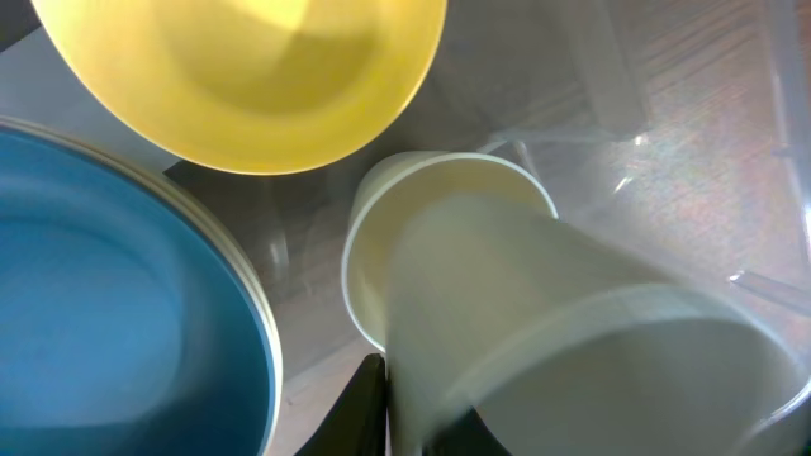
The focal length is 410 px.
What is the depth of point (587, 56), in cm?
22.1
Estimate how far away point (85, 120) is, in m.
0.183
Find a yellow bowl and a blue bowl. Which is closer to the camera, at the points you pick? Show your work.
Yellow bowl: at (260, 84), depth ≈ 17.1 cm
Blue bowl: at (142, 359), depth ≈ 19.8 cm
Depths: 17.1 < 19.8
Closer to the camera: yellow bowl
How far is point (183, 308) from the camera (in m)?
0.193
